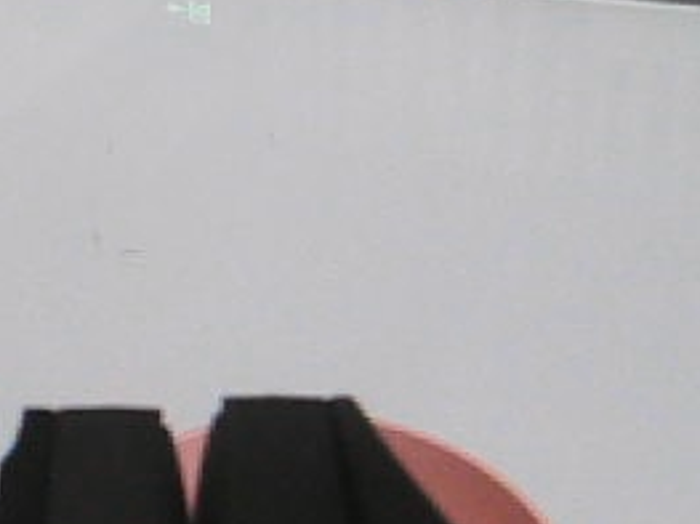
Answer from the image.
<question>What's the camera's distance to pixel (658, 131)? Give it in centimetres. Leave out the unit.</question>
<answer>71.4</answer>
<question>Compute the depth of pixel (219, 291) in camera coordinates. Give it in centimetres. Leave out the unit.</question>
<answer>56.9</answer>
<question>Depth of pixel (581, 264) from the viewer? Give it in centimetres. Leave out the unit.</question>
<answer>59.8</answer>
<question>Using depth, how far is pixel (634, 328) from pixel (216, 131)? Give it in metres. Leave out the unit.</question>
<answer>0.255</answer>
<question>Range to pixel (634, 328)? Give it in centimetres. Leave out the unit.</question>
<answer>55.7</answer>
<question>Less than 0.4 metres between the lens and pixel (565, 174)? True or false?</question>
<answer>false</answer>
